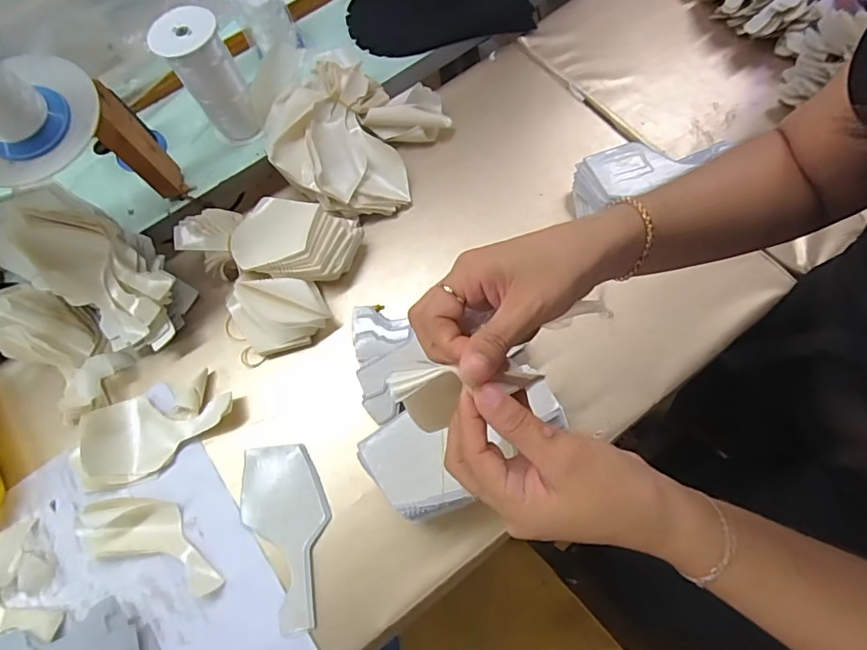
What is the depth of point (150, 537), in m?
0.515
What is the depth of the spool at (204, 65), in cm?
64.7
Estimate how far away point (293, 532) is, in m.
0.509
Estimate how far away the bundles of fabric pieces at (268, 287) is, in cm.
60.0
